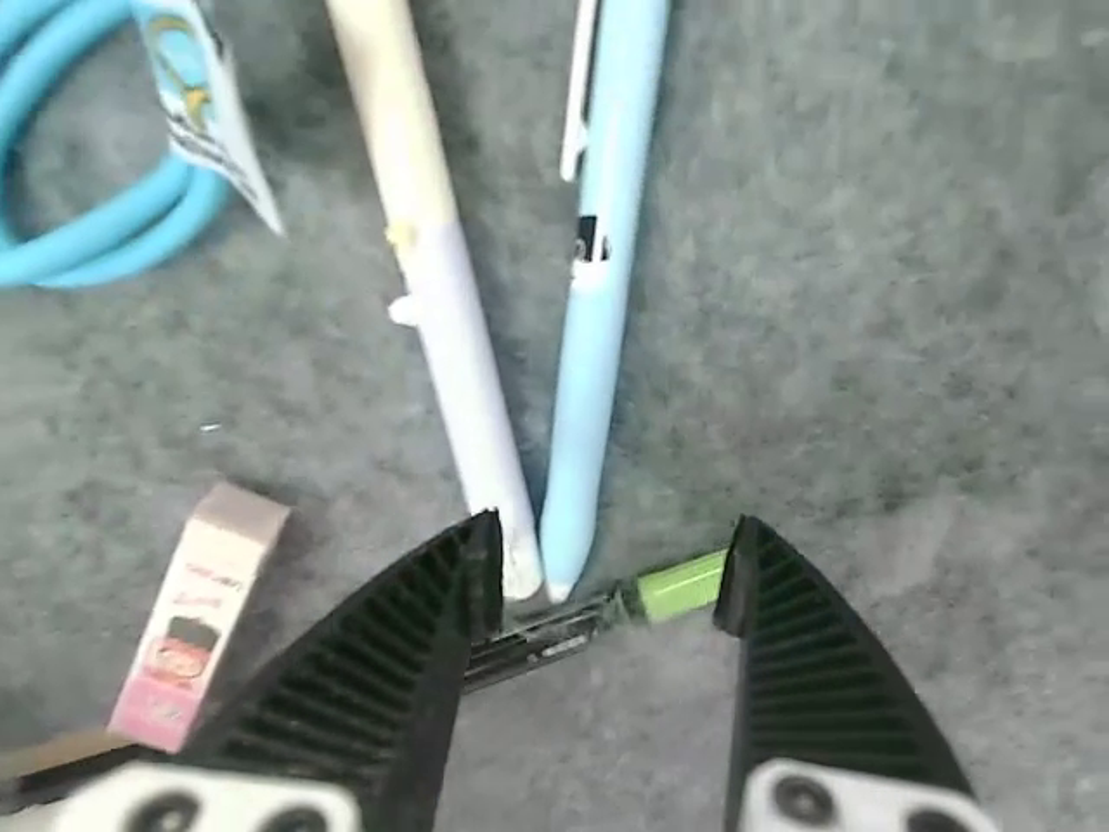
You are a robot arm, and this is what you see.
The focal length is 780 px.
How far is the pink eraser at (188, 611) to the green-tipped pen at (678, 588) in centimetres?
10.0 centimetres.
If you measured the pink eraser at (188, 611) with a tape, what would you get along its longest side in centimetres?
5.9 centimetres.
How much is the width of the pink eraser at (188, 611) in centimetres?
1.6 centimetres.
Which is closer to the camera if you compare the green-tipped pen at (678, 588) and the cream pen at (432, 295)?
The cream pen.
